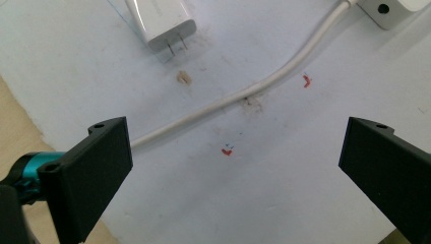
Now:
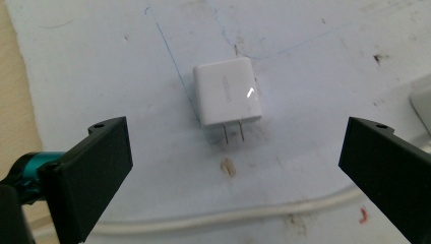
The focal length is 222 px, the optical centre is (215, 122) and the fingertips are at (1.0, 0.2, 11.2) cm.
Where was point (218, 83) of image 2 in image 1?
[147, 3]
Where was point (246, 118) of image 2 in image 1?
[180, 25]
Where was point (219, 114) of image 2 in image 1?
[155, 29]
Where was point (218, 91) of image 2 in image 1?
[150, 10]
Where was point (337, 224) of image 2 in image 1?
[286, 93]
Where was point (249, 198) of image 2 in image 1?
[208, 97]
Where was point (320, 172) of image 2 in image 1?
[262, 57]
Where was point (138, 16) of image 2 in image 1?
out of view
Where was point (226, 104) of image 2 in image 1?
[159, 18]
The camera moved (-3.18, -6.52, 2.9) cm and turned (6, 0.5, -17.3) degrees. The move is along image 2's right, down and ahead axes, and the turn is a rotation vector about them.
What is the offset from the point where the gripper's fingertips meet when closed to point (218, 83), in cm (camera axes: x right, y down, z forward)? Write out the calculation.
In image 1: (147, 3)
Lens distortion: small
Without the rotation = (147, 3) rotated by (-6, -0.5, 17.3) degrees = (182, 17)
Disparity in y = 17 - 83 = -66 px
Pixels from centre = 17 - 122 = -105 px
Depth = (focal length * move down - pixels from centre * move ahead) / disparity = (222 * (-6.52) - (-105) * 2.9) / (-66) = (-1447.44 - (-304.5)) / (-66) = -1142.94 / (-66) = 17.3 cm
Right of the camera = (x - centre x) * depth / focal length = (218 - 215) * 17.3 / 222 = 0.2 cm
Down from the camera = (y - centre y) * depth / focal length = (83 - 122) * 17.3 / 222 = -3.0 cm
From the fingertips = (right, down, depth) - fingertips = (0.2, -3.0, 17.3) - (1.0, 0.2, 11.2) = (-0.8, -3.2, 6.1) cm
If I closed now, would that point be between the fingertips? no
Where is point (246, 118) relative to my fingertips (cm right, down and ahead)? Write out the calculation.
In image 1: (180, 25)
Lens distortion: small
Without the rotation = (180, 25) rotated by (-6, -0.5, 17.3) degrees = (205, 45)
Disparity in y = 45 - 118 = -73 px
Pixels from centre = 45 - 122 = -77 px
Depth = (focal length * move down - pixels from centre * move ahead) / disparity = (222 * (-6.52) - (-77) * 2.9) / (-73) = (-1447.44 - (-223.3)) / (-73) = -1224.14 / (-73) = 16.8 cm
Right of the camera = (x - centre x) * depth / focal length = (246 - 215) * 16.8 / 222 = 2.3 cm
Down from the camera = (y - centre y) * depth / focal length = (118 - 122) * 16.8 / 222 = -0.3 cm
From the fingertips = (right, down, depth) - fingertips = (2.3, -0.3, 16.8) - (1.0, 0.2, 11.2) = (1.3, -0.5, 5.6) cm
If I closed now, would that point be between the fingertips? no
